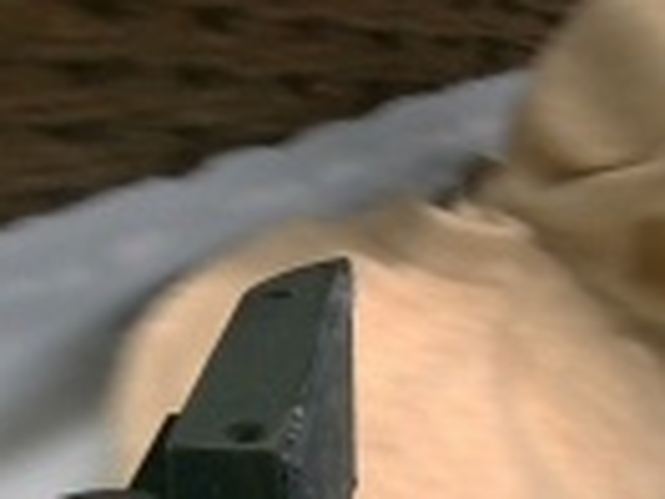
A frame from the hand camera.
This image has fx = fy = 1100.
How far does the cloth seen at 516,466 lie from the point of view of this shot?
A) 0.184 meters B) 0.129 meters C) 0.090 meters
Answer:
A
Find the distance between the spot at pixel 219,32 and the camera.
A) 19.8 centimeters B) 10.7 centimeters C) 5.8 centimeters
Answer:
A
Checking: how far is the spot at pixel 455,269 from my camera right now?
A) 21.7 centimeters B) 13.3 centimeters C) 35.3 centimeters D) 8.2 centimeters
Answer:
A
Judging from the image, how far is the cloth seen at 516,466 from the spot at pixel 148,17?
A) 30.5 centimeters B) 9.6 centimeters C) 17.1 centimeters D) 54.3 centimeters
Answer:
B
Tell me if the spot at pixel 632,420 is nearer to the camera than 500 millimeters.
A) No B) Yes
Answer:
B
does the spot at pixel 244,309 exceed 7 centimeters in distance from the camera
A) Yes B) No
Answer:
A
